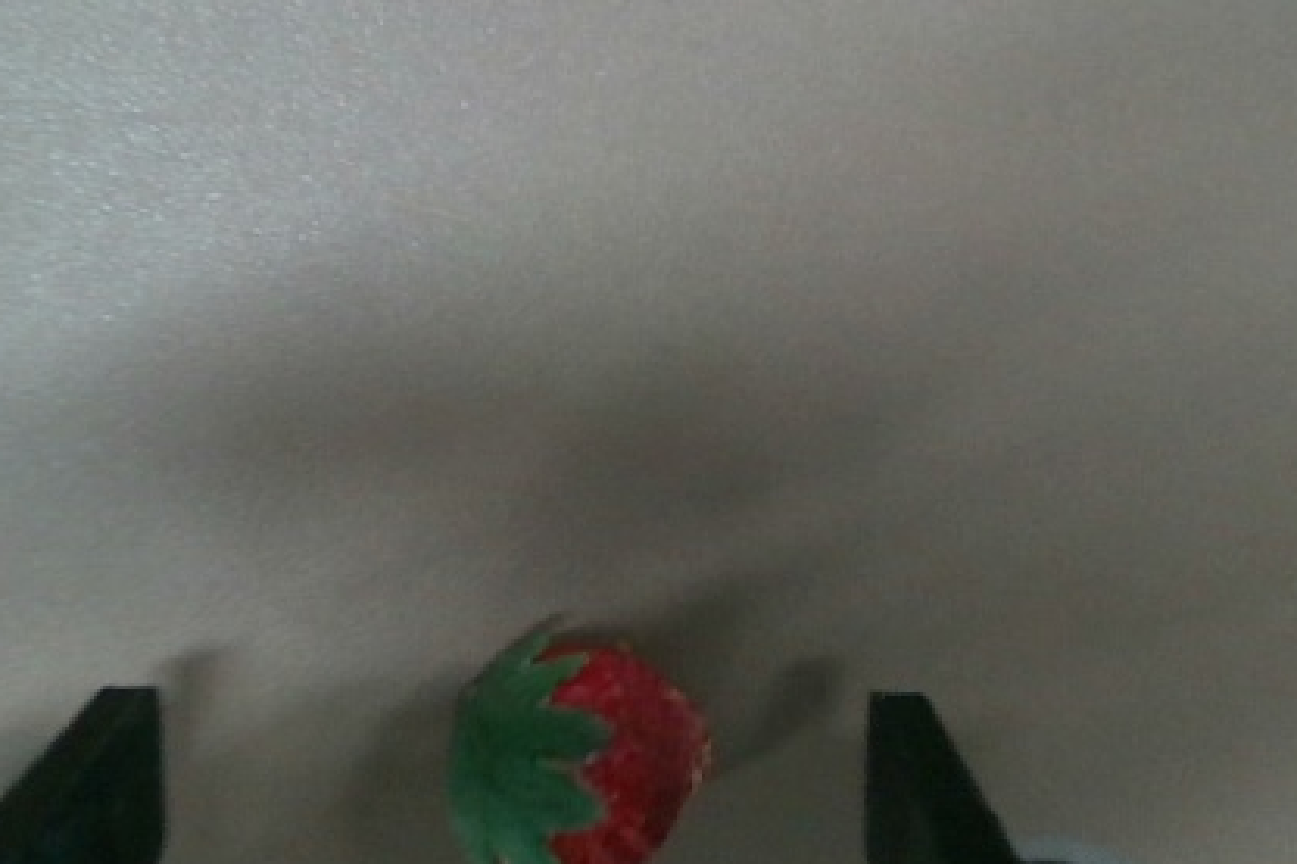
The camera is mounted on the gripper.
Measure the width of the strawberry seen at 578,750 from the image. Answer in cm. About 3.2 cm.
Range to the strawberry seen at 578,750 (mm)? The depth is 146 mm.
